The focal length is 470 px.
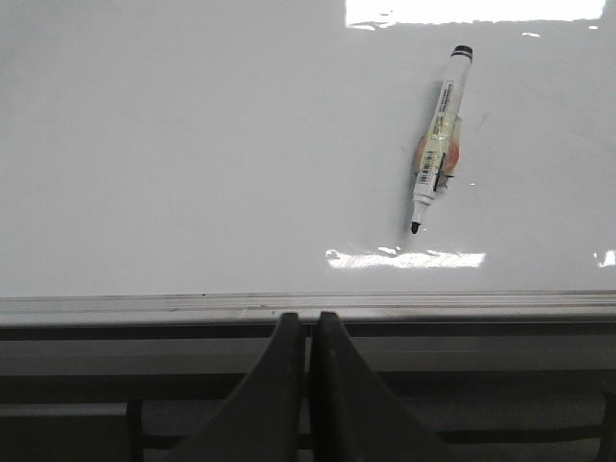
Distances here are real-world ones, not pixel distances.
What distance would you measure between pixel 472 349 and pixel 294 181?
17.7cm

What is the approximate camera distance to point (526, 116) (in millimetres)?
352

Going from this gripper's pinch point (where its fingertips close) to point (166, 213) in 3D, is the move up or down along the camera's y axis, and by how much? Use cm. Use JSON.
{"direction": "up", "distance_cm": 3.2}

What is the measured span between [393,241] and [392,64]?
13.4 cm

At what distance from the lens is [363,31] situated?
1.192 ft

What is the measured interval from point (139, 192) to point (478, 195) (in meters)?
0.242

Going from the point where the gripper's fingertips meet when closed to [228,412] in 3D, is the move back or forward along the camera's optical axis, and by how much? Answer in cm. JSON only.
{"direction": "back", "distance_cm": 4.5}

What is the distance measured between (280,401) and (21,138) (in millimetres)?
347

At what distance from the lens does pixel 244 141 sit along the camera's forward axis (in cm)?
34.6

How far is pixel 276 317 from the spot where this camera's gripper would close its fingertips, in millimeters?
205

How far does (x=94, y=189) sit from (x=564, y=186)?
33.4 centimetres

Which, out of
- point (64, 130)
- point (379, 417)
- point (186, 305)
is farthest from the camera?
point (64, 130)

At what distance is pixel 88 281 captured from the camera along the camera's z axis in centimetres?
32.5

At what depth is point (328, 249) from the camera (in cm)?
33.2

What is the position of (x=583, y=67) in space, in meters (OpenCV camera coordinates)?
(0.206, -0.108, 0.359)

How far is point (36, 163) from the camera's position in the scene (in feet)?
1.119

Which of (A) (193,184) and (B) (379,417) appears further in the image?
(A) (193,184)

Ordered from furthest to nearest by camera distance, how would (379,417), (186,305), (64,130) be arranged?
(64,130) > (186,305) > (379,417)

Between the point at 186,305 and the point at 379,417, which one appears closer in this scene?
the point at 379,417

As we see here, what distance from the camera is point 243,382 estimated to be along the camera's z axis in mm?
81

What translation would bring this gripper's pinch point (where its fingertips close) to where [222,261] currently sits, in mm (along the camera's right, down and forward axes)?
(-59, 1, 212)

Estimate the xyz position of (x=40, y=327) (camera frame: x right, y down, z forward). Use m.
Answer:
(-0.178, 0.077, 0.319)

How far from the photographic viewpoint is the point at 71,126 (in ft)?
1.137

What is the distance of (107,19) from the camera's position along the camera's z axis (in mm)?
363

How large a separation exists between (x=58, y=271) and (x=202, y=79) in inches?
6.66

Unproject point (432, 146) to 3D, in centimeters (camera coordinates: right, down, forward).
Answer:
(8.4, -4.4, 32.1)

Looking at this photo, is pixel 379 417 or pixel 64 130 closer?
pixel 379 417
